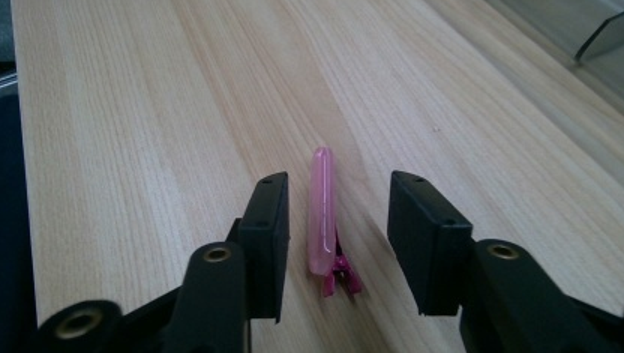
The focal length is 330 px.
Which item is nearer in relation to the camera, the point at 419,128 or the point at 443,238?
the point at 443,238

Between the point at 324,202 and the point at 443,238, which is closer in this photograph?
the point at 443,238

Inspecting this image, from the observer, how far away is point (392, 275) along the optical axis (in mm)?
110

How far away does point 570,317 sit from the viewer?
0.050 m

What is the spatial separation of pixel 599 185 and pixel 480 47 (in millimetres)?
77

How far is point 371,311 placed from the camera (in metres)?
0.105

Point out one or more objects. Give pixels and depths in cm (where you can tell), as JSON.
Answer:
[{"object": "pink clip", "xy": [324, 221], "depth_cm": 11.2}, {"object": "clear box", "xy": [594, 32]}]

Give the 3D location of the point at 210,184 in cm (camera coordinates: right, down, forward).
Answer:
(-4.0, 0.3, 12.8)

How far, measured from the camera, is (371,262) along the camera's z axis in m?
0.112

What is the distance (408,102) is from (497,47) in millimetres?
55

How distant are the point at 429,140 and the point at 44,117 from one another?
0.558 ft

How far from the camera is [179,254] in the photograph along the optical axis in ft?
0.382

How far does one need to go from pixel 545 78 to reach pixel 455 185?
0.071 metres

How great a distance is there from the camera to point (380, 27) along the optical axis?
0.162 metres

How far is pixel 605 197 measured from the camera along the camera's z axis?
118mm

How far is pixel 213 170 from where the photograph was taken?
131 mm

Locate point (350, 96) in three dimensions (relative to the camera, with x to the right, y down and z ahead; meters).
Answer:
(0.017, -0.035, 0.144)

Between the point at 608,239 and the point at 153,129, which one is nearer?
the point at 608,239
